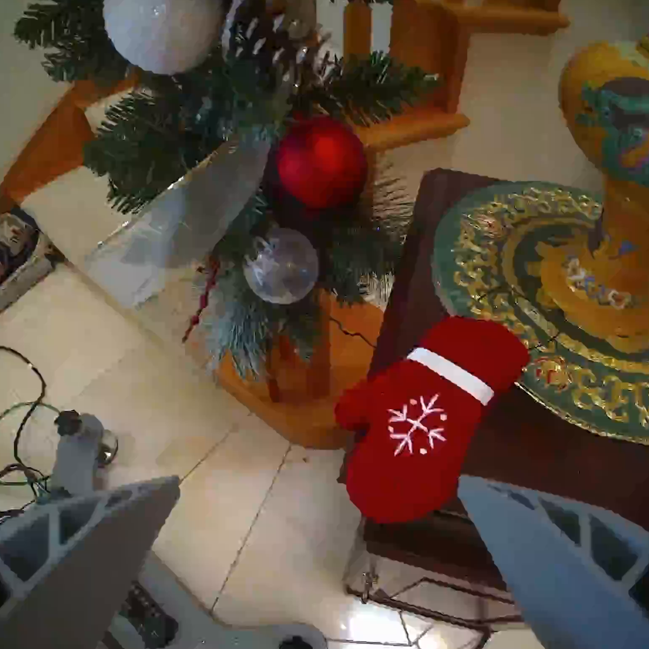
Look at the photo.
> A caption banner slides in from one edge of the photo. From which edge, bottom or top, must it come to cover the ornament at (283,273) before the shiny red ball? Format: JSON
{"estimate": "bottom"}
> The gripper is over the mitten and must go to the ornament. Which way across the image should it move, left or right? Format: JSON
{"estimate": "left"}
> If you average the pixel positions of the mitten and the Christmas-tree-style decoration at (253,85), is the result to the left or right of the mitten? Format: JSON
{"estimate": "left"}
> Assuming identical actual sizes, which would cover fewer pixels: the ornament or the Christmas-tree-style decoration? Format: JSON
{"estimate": "the ornament"}
